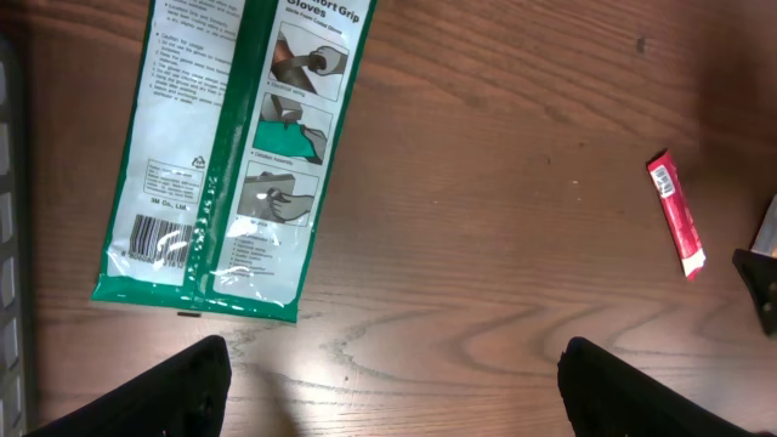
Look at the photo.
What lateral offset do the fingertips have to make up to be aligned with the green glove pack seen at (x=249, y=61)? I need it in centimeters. 9.4 to the left
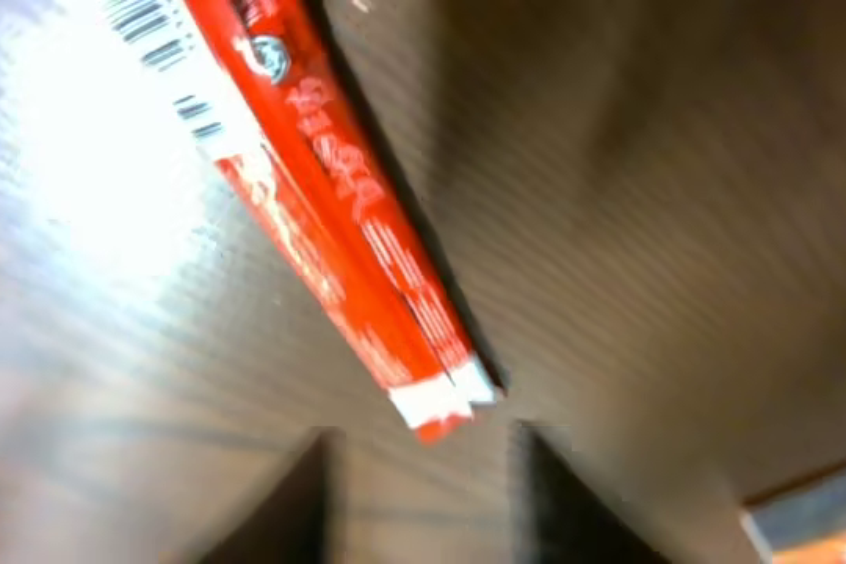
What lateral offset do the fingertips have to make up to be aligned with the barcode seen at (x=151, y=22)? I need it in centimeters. 4.5 to the left
